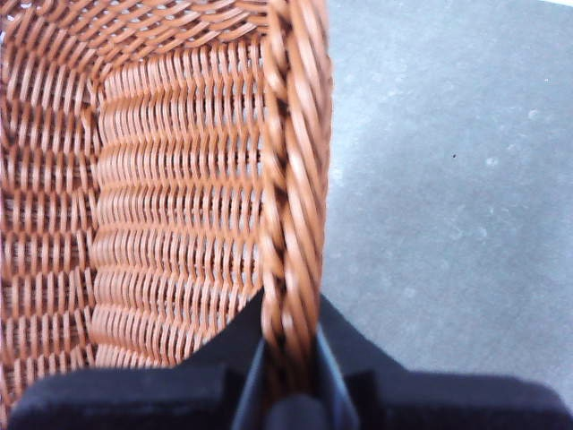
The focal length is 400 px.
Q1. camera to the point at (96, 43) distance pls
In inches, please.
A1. 8.1 in

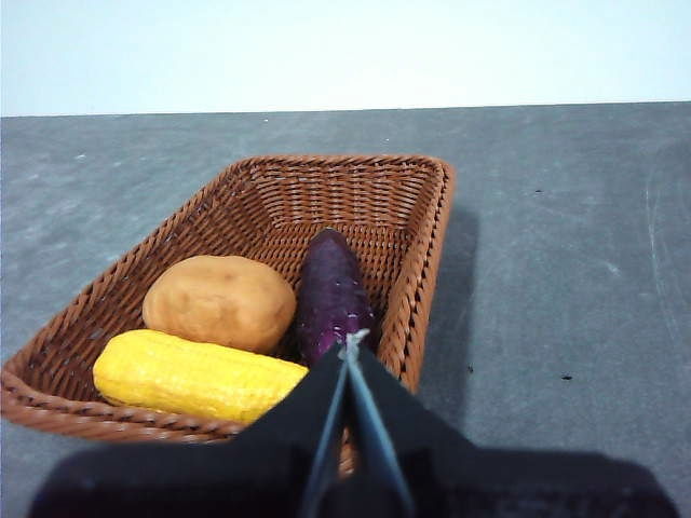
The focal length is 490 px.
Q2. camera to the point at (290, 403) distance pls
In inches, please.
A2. 3.6 in

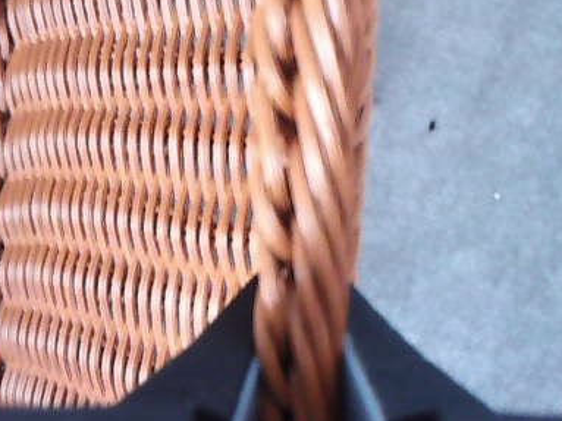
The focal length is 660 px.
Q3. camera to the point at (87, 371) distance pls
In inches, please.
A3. 8.0 in

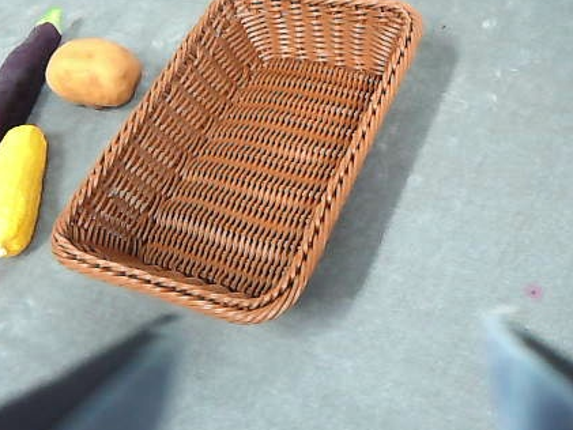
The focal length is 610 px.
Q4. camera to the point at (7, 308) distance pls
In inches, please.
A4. 19.7 in

